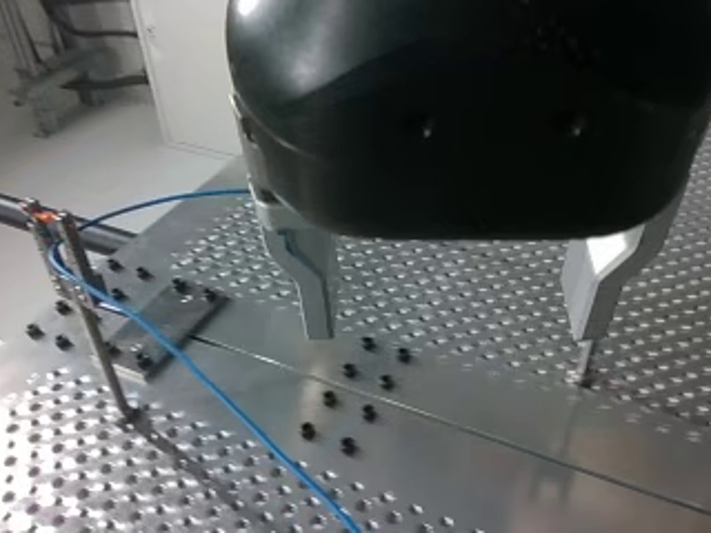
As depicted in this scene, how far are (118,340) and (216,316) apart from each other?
0.241 feet

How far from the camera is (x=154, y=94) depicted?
6.776 feet

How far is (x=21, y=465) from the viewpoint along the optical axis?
447 millimetres

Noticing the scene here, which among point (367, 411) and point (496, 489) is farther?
point (367, 411)

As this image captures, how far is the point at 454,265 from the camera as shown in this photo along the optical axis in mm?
588

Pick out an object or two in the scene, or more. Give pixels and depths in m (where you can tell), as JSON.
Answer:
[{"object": "post", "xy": [92, 323], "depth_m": 0.419}, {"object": "cable", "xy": [207, 383]}]

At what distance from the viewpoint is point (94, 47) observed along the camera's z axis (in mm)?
2314

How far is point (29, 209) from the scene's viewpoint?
0.366 meters

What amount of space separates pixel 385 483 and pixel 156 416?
0.166 metres

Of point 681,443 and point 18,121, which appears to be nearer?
point 681,443

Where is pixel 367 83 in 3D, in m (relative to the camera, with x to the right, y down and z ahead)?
(0.001, -0.020, 0.075)

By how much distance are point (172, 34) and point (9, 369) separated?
157.8cm

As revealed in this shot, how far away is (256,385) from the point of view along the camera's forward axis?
19.28 inches

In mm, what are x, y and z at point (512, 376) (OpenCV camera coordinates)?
(114, 80, 486)

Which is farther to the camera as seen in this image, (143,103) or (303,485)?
(143,103)

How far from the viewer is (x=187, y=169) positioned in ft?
6.710

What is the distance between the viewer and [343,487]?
1.379 ft

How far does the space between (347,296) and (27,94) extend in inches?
75.79
